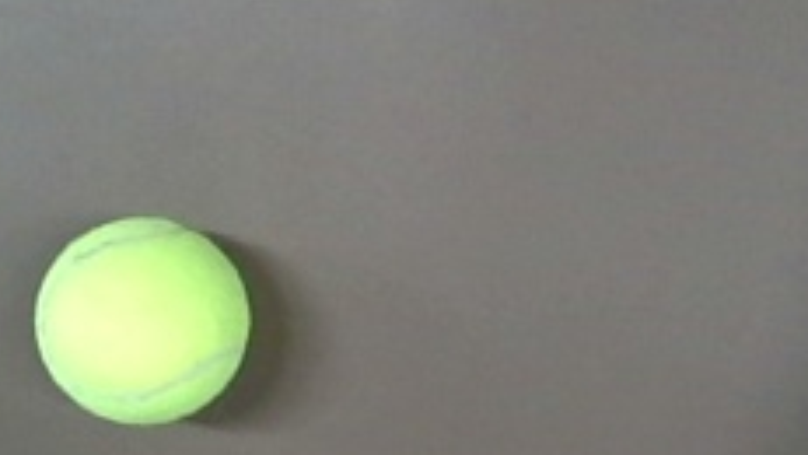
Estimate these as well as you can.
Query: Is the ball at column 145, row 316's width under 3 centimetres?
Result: no
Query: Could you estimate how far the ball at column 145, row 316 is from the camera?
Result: Looks like 41.5 centimetres.
